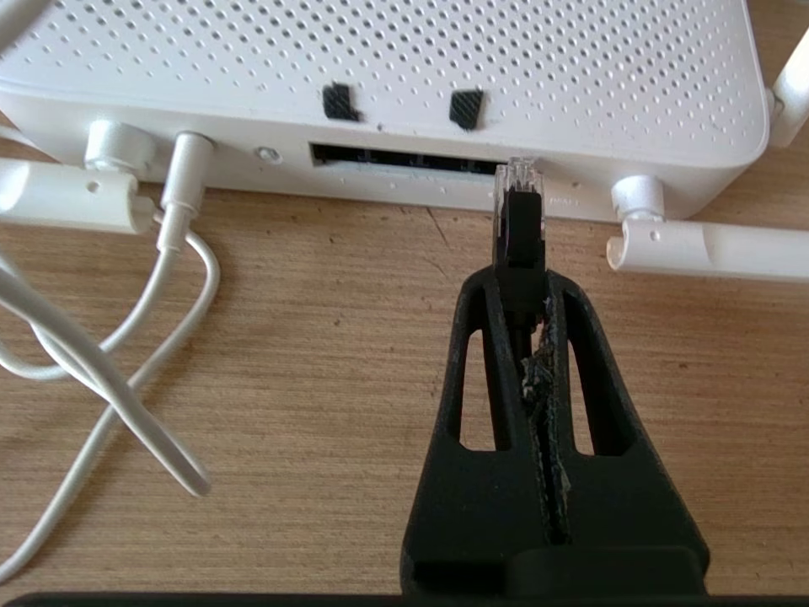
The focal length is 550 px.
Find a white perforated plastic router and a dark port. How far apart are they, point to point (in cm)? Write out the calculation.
White perforated plastic router: at (620, 83), depth: about 15.7 cm
Dark port: at (324, 153), depth: about 15.6 cm
Gap in the image plane: about 8.7 cm
Depth gap = 15.7 - 15.6 = 0.1 cm
Total distance = sqrt(gap in the image plane^2 + depth gap^2) = sqrt(8.7^2 + 0.1^2) = 8.7 cm
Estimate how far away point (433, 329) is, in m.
0.162
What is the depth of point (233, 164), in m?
0.157
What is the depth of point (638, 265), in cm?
15.6
